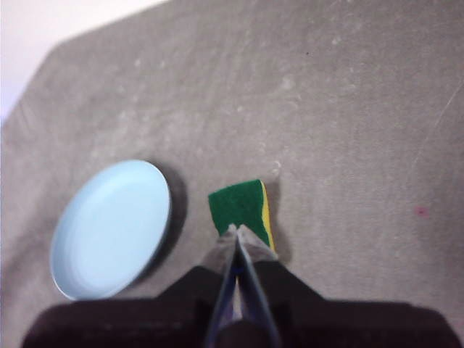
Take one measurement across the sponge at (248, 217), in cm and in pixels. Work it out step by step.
Physical size ≈ 6.6 cm
Endpoints: (214, 224), (270, 214)
Apparent size = √((270 − 214)² + (224 − 214)²) = 57 px
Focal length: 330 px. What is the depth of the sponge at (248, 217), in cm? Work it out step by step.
Depth = focal length × physical size / apparent size = 330 × 6.6 / 57 = 38.2 cm
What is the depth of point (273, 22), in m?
0.54
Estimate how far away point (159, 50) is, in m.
0.66
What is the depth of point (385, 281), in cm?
29.1
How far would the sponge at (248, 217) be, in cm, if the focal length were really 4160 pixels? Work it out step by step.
Depth = focal length × physical size / apparent size = 4160 × 6.6 / 57 = 481.7 cm
